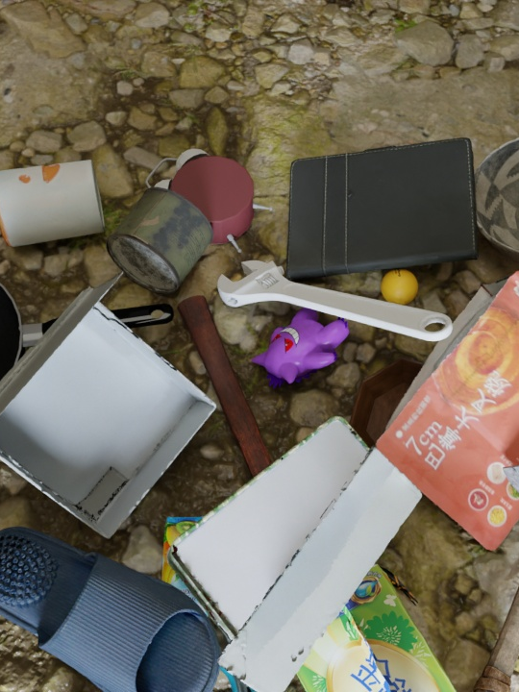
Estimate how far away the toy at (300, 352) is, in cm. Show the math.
Opposite edges: (269, 383), (345, 321)
Actual span ≈ 10.1 cm
Span in pixels = sqrt((345 - 269)^2 + (383 - 321)^2) = 98 px
Focal length ≈ 880 px
Depth = focal length * actual span / span in pixels = 880 * 10.1 / 98 = 90.7 cm
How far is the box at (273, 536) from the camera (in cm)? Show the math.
Opposite edges: (338, 416), (198, 601)
Actual span ≈ 20.8 cm
Span in pixels = sqrt((338 - 198)^2 + (601 - 416)^2) = 232 px
Depth = focal length * actual span / span in pixels = 880 * 20.8 / 232 = 78.9 cm
